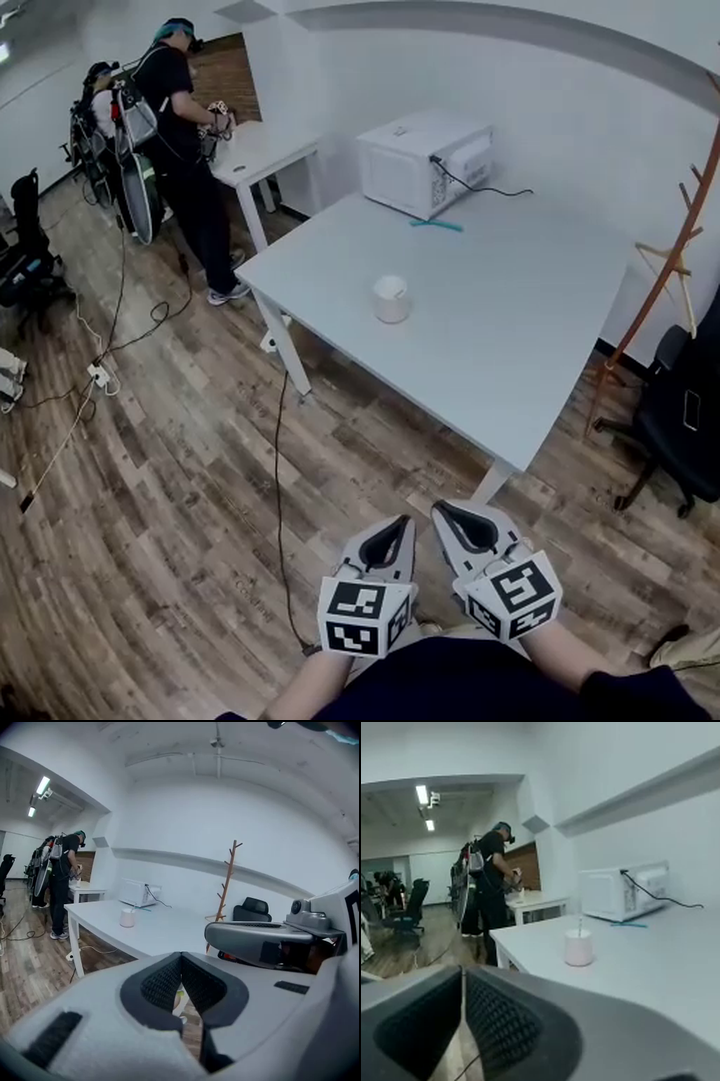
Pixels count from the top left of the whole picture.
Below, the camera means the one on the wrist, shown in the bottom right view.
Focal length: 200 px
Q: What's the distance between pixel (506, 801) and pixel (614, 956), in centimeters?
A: 321.3 cm
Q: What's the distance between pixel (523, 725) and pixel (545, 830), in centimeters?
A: 136.9 cm
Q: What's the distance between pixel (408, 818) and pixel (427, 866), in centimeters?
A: 139.6 cm
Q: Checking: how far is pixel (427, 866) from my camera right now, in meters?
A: 4.181 m
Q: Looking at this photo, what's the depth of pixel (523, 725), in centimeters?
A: 192.1 cm
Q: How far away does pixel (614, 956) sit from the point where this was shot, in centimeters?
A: 67.1 cm
